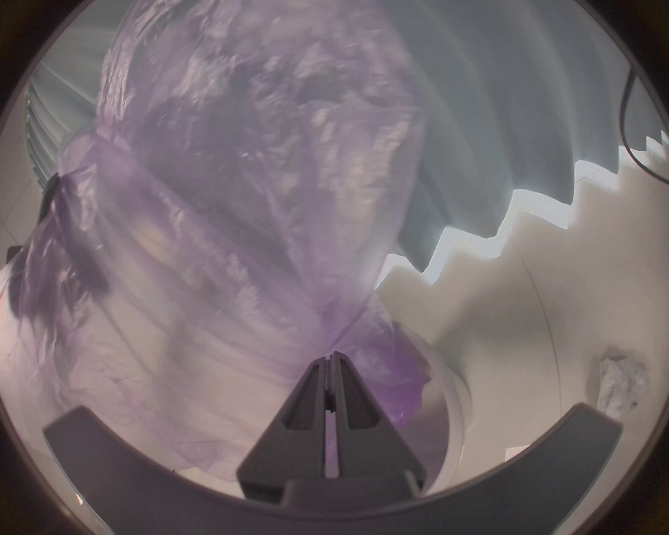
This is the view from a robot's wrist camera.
What's the depth to the surface at (468, 142) (centimeters)?
17.0
How far back from the lens is the surface at (421, 327) (centimeters)?
36.9
How far from the camera would you say the surface at (482, 329) is (centimeters)?
26.9
Is the surface at (428, 172) in front of the surface at (471, 237), as seen from the camera? (Y/N)
Y
How far is the surface at (463, 283) from me, looking through this camera (centimeters)?
34.1
how far is the surface at (428, 172) from the surface at (463, 283) in real life
I need it in centimeters.
24.2
Is the surface at (477, 273) more distant from the camera than 20cm? (Y/N)
Y
How far apart are the surface at (468, 142) and the surface at (477, 273) in real space, point to point (centimeters)?
27.0
